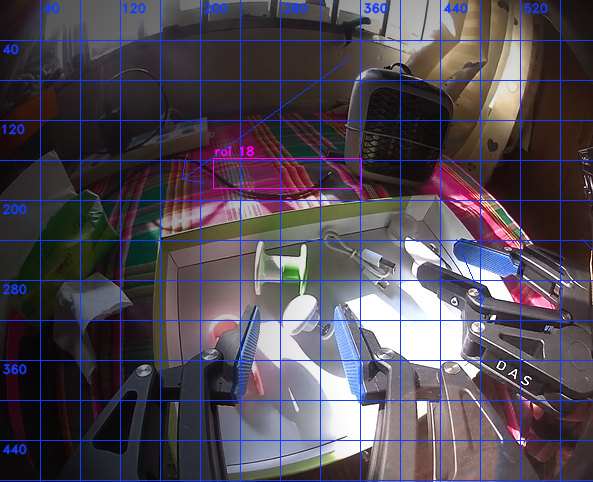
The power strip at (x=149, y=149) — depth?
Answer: 255 mm.
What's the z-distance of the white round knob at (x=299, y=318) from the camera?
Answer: 123 mm.
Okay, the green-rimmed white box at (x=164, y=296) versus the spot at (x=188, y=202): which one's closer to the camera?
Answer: The green-rimmed white box at (x=164, y=296).
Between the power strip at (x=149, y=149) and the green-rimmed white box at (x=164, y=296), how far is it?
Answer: 259 mm.
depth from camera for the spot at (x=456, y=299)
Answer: 105 mm.
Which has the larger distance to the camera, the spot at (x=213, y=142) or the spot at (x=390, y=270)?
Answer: The spot at (x=213, y=142).
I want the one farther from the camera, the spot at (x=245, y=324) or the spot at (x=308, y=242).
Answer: The spot at (x=308, y=242).
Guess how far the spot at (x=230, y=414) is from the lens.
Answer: 101 mm.
